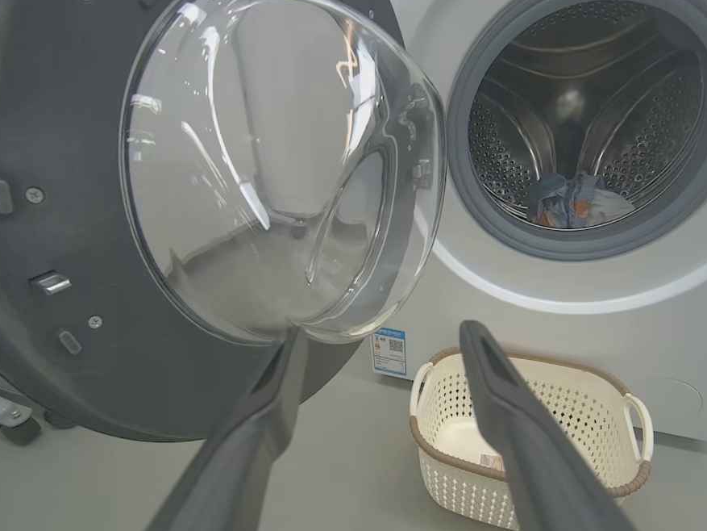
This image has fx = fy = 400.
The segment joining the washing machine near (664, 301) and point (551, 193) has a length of 22.0 cm.
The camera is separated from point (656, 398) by 56.1 cm.
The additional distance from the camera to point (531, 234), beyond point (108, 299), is 31.1 cm.
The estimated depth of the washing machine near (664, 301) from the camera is 49.3 cm.
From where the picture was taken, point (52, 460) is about 54.4 cm away.
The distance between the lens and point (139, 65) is 21.9 cm.
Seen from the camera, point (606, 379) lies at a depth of 56.0 cm.
